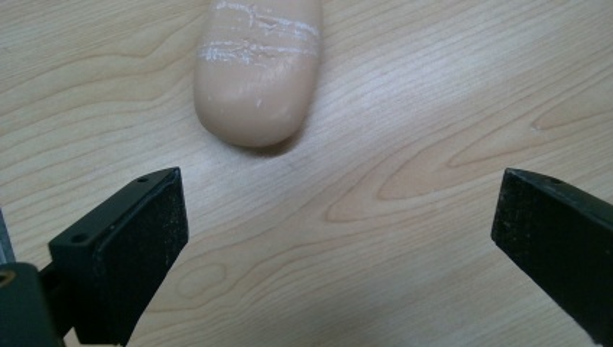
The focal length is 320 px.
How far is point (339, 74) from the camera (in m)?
0.165
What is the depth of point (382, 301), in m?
0.148
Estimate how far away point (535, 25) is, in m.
0.169
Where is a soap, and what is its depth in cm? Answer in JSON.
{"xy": [258, 68], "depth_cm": 13.7}
